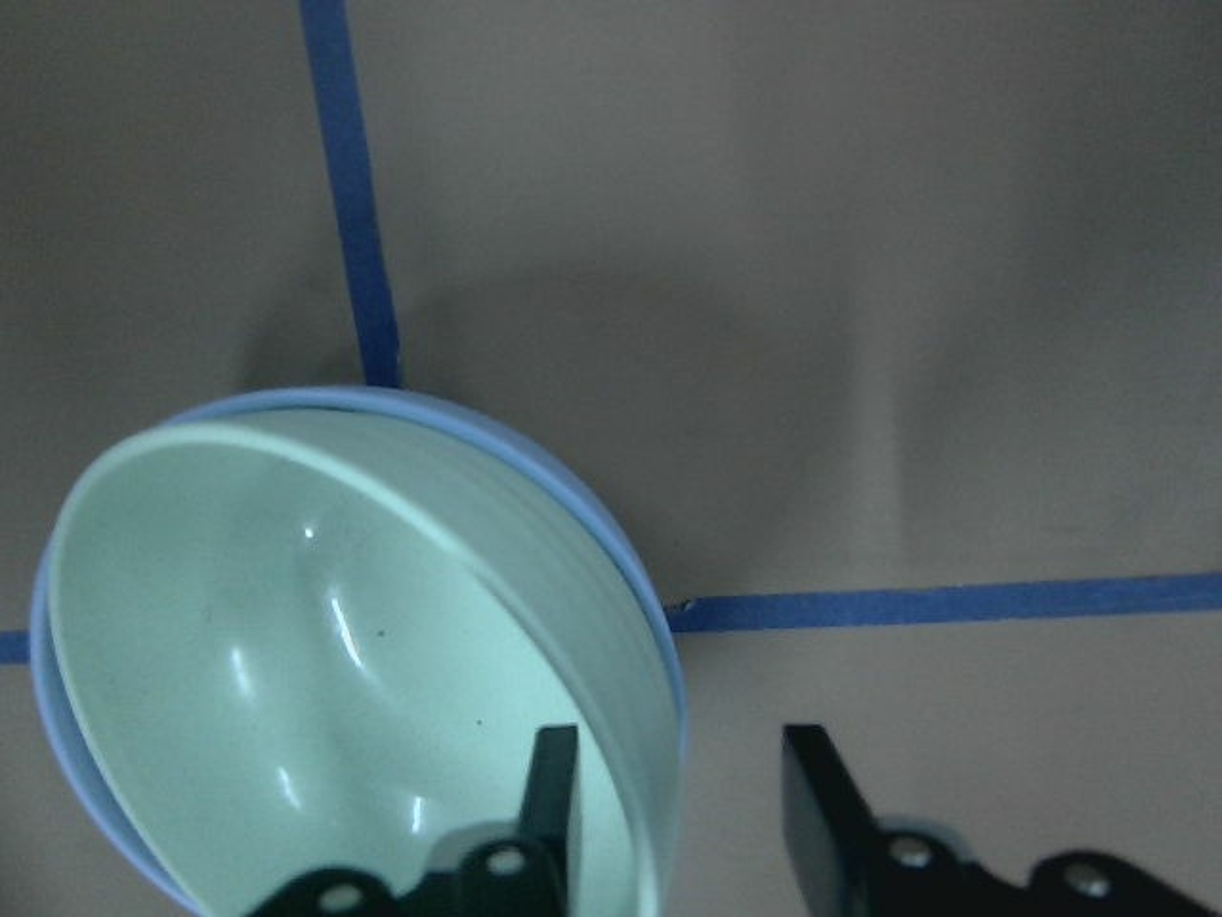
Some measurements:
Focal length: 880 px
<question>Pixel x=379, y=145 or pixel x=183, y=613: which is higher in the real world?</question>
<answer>Pixel x=183, y=613.</answer>
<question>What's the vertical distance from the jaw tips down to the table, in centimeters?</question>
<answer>6.6 cm.</answer>
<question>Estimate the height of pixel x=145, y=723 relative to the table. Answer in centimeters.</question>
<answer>4.9 cm.</answer>
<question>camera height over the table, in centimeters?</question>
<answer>20.0 cm.</answer>
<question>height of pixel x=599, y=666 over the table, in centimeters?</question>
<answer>6.9 cm.</answer>
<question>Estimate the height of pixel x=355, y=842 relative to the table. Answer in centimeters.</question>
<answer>3.6 cm.</answer>
